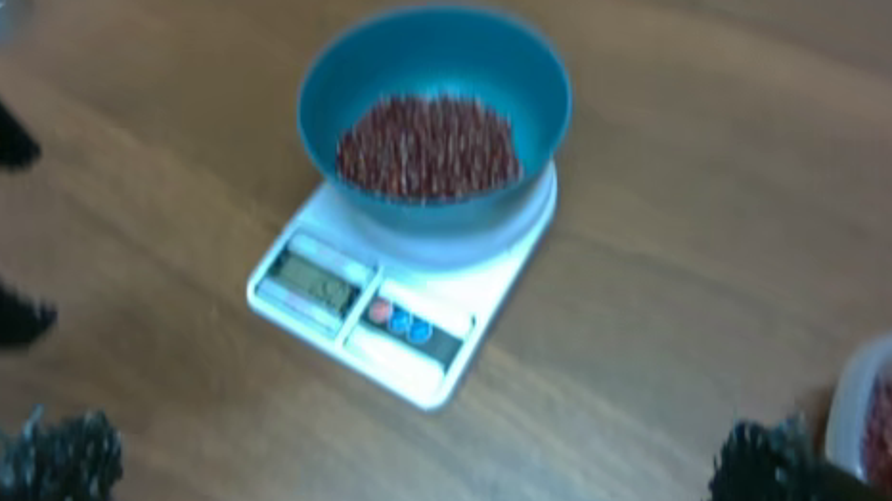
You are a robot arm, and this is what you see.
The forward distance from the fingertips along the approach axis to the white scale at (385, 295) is 0.28 meters.
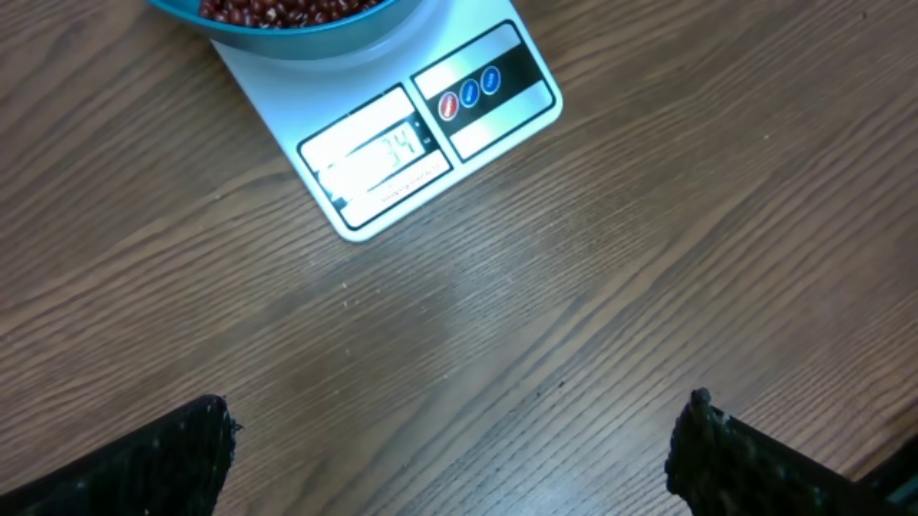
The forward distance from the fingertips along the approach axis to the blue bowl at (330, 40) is 0.15 meters.
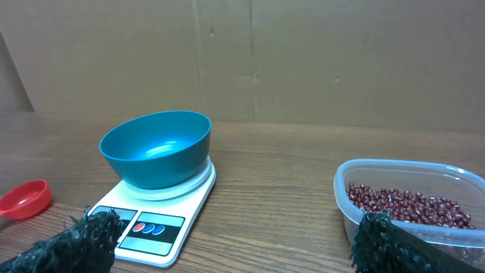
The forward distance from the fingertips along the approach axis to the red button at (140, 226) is 0.17 meters.
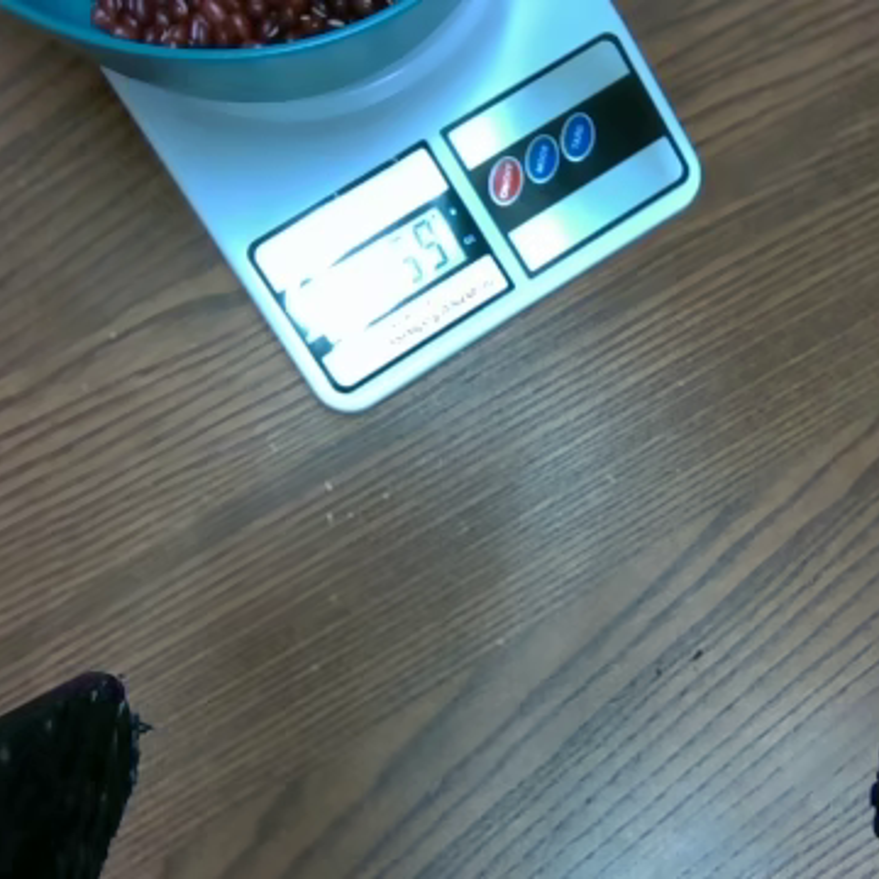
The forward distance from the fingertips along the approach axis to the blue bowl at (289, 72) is 0.15 meters.
